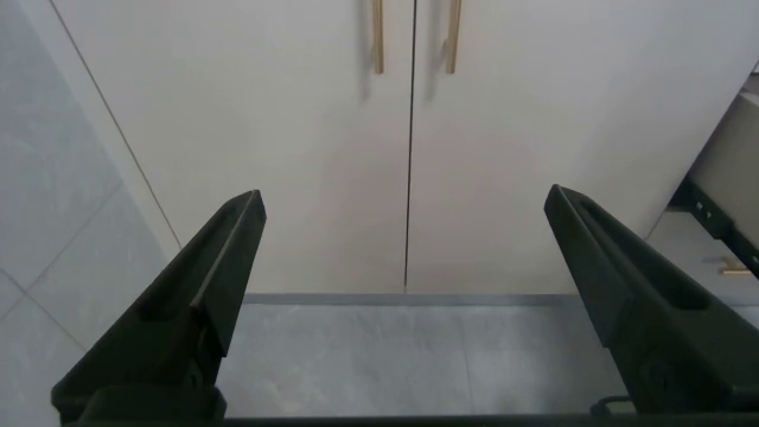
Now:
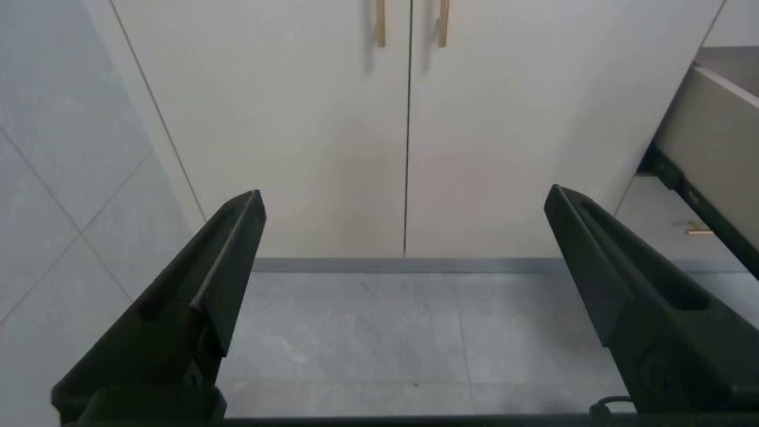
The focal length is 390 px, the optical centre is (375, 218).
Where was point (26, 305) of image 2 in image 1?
out of view
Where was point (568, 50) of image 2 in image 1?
[597, 75]
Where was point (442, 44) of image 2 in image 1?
[451, 70]
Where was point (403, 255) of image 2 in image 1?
[404, 291]
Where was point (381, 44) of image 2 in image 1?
[378, 70]
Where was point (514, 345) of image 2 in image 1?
[526, 391]
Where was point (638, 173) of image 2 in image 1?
[670, 208]
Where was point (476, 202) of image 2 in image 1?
[485, 238]
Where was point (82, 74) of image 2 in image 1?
[25, 105]
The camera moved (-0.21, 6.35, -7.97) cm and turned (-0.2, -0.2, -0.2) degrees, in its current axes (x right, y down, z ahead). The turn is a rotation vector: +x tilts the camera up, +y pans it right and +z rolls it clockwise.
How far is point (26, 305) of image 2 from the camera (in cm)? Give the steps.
In image 1: out of view, so can't triangulate
Depth ≈ 45.7 cm
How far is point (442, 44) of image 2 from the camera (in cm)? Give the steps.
In image 1: (451, 70)
Lens distortion: small
With the camera's turn undone = (451, 70) rotated by (0.2, 0.2, 0.2) degrees = (453, 69)
Shift in y = 69 − 44 = 25 px
Pixels from centre = 69 − 218 = -149 px
Depth = (focal length × move down − pixels from centre × move ahead) ÷ shift = (390 × 6.35 − (-149) × (-7.97)) ÷ 25 = (2476.5 − 1187.53) ÷ 25 = 1288.97 ÷ 25 = 51.6 cm
